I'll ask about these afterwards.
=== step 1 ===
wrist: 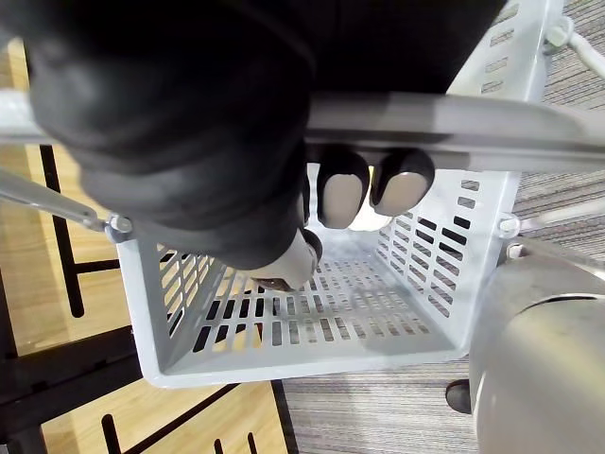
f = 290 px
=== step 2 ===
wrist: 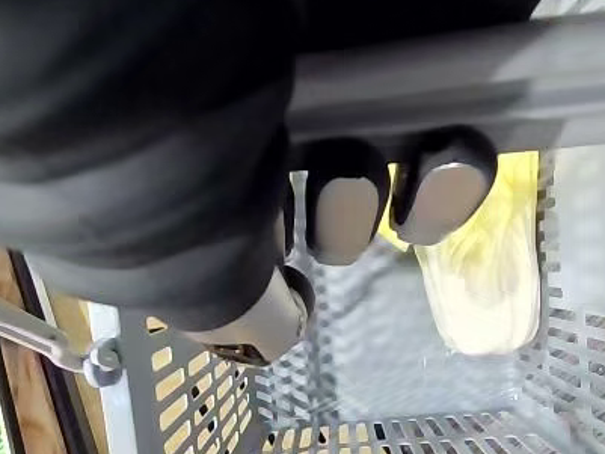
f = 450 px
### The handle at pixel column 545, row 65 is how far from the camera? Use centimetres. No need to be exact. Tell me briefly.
Looks like 8 cm.

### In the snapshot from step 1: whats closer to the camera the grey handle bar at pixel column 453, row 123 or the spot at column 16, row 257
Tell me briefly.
The grey handle bar at pixel column 453, row 123, it seems.

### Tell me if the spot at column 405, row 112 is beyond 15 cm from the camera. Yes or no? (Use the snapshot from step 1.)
No

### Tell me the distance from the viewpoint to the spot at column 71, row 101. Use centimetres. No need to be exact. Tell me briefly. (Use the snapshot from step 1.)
Approximately 4 cm.

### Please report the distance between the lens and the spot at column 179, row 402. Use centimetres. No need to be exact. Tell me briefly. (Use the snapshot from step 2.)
25 cm or so.

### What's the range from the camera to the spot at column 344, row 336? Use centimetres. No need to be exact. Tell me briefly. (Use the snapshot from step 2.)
I'd estimate 36 cm.

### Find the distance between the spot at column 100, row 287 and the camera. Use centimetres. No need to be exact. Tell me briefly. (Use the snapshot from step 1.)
The depth is 47 cm.

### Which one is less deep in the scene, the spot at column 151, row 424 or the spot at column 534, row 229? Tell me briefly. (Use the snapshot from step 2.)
The spot at column 151, row 424 is the nearer one.

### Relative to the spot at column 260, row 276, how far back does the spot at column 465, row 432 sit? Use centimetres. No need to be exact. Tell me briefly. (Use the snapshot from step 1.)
It's 55 cm farther away.

